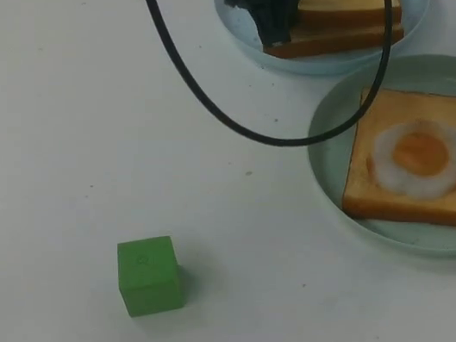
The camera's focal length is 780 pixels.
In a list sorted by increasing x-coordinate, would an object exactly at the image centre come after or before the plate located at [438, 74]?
before

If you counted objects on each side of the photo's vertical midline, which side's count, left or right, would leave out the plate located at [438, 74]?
left

